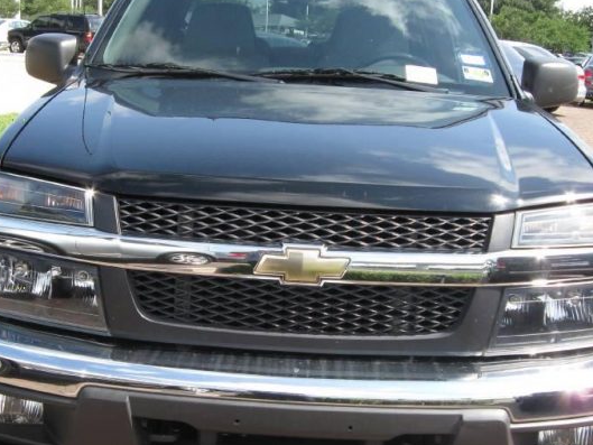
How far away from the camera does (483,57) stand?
3.78 meters

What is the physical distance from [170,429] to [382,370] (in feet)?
2.00

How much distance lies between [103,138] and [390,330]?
3.39 feet

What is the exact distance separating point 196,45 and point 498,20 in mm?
56025

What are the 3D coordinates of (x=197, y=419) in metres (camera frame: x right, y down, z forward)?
(-0.26, 0.52, 2.24)

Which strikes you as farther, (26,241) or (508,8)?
(508,8)

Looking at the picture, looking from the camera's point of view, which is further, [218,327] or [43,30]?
[43,30]

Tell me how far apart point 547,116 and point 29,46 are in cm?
236

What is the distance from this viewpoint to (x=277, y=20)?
3831mm

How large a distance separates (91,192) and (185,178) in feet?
0.90

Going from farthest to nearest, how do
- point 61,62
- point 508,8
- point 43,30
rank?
point 508,8 > point 43,30 > point 61,62

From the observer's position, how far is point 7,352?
2330mm

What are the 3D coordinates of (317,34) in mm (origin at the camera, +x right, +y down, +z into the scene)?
(92, -831, 3796)

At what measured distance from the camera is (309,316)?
94.3 inches

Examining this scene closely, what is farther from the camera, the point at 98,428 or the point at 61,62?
the point at 61,62

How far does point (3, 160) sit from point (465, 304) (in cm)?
142

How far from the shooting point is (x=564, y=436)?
2.47 metres

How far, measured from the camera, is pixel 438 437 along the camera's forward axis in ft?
7.66

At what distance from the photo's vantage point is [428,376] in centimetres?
234

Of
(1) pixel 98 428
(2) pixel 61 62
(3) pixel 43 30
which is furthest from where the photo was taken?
(3) pixel 43 30

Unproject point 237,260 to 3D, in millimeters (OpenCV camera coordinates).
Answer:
(-162, 104, 2318)

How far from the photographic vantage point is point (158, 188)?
2.35 metres

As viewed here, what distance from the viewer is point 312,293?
2.38 meters
